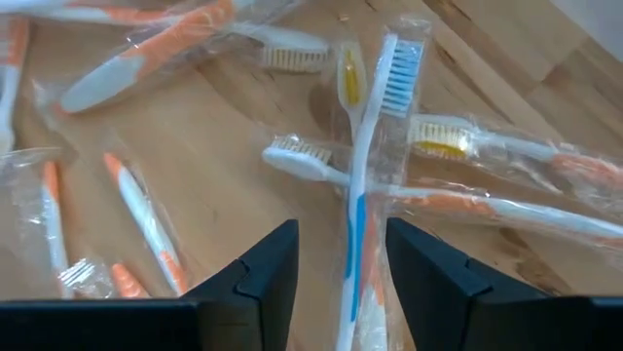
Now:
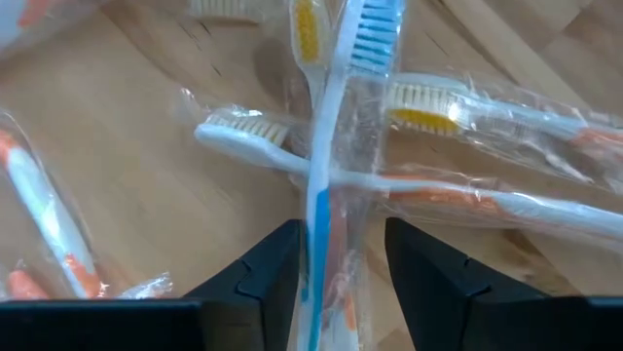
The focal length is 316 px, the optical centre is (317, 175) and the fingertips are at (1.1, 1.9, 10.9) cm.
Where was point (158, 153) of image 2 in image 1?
[232, 171]
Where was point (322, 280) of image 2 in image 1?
[364, 265]
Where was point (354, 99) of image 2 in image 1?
[384, 131]
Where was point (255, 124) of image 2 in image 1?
[308, 148]
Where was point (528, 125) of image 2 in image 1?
[516, 152]
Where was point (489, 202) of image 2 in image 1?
[481, 205]
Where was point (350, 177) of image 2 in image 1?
[382, 188]
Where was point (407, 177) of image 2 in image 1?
[423, 187]
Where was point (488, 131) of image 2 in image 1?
[487, 156]
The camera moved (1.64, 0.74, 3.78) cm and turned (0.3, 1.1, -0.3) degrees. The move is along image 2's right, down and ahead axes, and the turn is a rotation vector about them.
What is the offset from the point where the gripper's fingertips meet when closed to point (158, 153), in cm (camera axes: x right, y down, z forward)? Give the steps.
In image 1: (232, 171)
Lens distortion: small
Corrected for the turn = (232, 171) rotated by (-0.3, -1.1, 0.3) degrees = (225, 172)
Disparity in x = 225 - 158 = 67 px
Pixels from centre = 225 - 317 = -92 px
Depth = (focal length × move right - pixels from centre × move ahead) / disparity = (316 × 1.64 - (-92) × 3.78) / 67 = (518.24 - (-347.76)) / 67 = 866 / 67 = 12.9 cm
Right of the camera = (x - centre x) × depth / focal length = (158 - 317) × 12.9 / 316 = -6.5 cm
Down from the camera = (y - centre y) × depth / focal length = (153 - 175) × 12.9 / 316 = -0.9 cm
From the fingertips = (right, down, depth) - fingertips = (-6.5, -0.9, 12.9) - (1.1, 1.9, 10.9) = (-7.6, -2.8, 2.0) cm
Is that point where the fingertips would close? no
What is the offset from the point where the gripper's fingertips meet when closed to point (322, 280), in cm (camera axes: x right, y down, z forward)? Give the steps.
In image 1: (364, 265)
Lens distortion: small
Corrected for the turn = (364, 265) rotated by (-0.3, -1.1, 0.3) degrees = (357, 267)
Disparity in x = 357 - 322 = 35 px
Pixels from centre = 357 - 317 = 40 px
Depth = (focal length × move right - pixels from centre × move ahead) / disparity = (316 × 1.64 - 40 × 3.78) / 35 = (518.24 - 151.2) / 35 = 367.04 / 35 = 10.5 cm
Right of the camera = (x - centre x) × depth / focal length = (322 - 317) × 10.5 / 316 = 0.2 cm
Down from the camera = (y - centre y) × depth / focal length = (280 - 175) × 10.5 / 316 = 3.5 cm
From the fingertips = (right, down, depth) - fingertips = (0.2, 3.5, 10.5) - (1.1, 1.9, 10.9) = (-0.9, 1.6, -0.4) cm
Is that point where the fingertips would close? maybe
